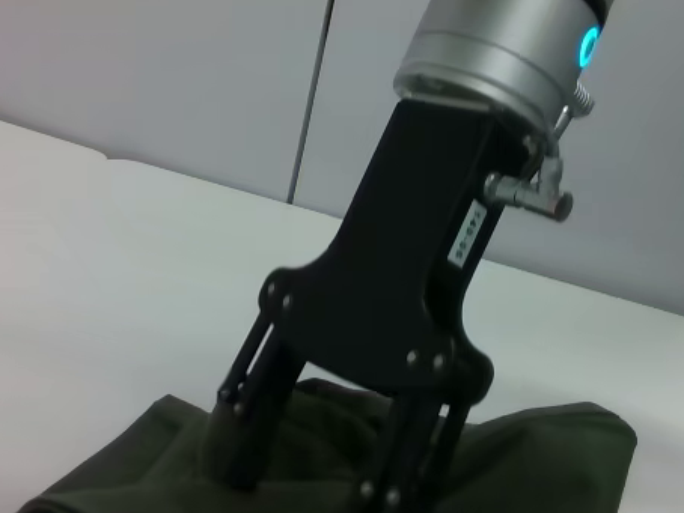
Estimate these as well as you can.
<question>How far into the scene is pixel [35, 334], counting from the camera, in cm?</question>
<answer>52.0cm.</answer>
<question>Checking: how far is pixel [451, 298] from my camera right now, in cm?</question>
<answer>31.1cm.</answer>
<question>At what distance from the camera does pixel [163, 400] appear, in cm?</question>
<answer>47.3cm.</answer>
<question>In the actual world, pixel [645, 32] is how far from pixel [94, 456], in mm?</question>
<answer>569mm.</answer>
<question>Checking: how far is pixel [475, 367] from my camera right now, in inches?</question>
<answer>12.2in.</answer>
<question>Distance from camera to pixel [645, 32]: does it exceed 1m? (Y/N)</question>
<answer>N.</answer>
